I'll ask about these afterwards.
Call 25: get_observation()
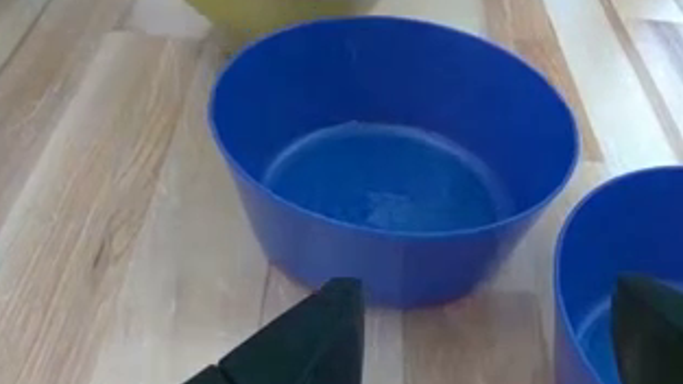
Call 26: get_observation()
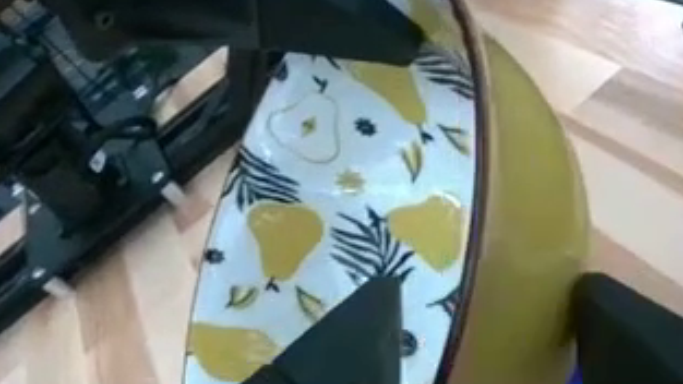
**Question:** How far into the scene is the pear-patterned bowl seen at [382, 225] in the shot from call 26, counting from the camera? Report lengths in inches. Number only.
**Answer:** 7.1

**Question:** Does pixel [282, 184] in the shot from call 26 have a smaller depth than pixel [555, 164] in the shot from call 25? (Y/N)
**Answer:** Y

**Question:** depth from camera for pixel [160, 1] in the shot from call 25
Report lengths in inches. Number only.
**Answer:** 14.8

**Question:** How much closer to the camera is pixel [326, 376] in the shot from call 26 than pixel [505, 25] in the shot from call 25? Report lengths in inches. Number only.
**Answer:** 12.2

